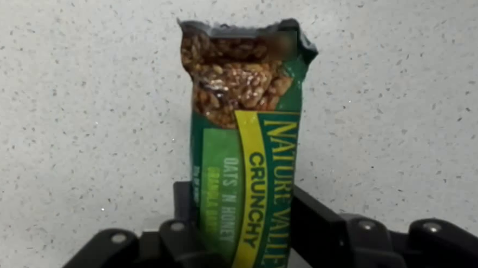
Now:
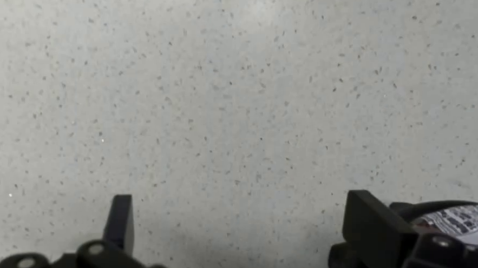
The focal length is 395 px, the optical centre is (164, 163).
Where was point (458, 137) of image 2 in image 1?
out of view
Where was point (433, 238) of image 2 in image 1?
on the gripper
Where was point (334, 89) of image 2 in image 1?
[459, 118]
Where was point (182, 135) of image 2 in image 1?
hidden
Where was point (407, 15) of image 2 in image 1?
out of view
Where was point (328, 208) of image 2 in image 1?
hidden
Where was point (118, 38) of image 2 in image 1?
hidden
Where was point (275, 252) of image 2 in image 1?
out of view
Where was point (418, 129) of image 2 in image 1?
out of view
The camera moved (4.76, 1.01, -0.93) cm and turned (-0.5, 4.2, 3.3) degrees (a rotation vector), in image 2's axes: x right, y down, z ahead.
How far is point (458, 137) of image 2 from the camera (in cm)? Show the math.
Same point in image 1: out of view, so can't triangulate
Depth ≈ 27.2 cm
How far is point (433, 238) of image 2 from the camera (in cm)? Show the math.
Same point in image 1: it moves with the camera, so can't triangulate
Depth ≈ 11.3 cm
